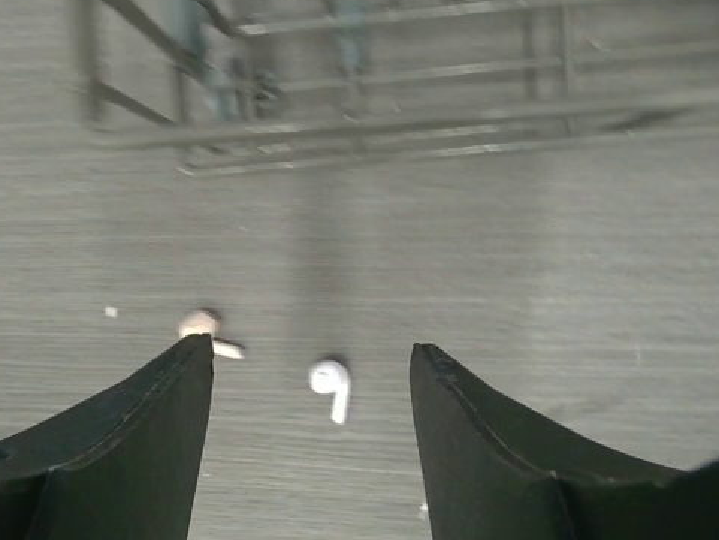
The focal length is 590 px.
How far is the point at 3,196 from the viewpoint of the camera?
290 mm

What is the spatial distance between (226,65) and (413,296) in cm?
14.4

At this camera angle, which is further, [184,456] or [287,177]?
[287,177]

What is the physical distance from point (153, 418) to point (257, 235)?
7.59 inches

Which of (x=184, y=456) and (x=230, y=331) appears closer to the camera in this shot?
(x=184, y=456)

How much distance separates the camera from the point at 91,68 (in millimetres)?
283

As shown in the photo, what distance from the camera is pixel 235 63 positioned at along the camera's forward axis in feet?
0.927

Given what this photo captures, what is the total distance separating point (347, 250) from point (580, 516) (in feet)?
0.764

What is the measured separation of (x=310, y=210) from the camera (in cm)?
28.4

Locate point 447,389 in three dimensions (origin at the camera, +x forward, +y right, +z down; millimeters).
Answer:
(109, 16, 22)

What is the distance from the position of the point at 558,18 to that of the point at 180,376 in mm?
244

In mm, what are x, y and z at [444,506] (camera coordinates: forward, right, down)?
(110, 16, 45)

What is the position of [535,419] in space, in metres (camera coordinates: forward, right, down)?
(0.095, 0.028, 0.024)

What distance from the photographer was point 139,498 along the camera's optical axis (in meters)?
0.090

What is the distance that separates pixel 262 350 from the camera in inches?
11.30

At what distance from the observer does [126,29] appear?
285mm

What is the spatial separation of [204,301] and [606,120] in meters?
0.208

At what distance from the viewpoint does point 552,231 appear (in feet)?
0.915

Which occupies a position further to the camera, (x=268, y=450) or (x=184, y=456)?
(x=268, y=450)

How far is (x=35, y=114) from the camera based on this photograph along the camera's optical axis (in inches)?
11.34

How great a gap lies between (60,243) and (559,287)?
0.248m
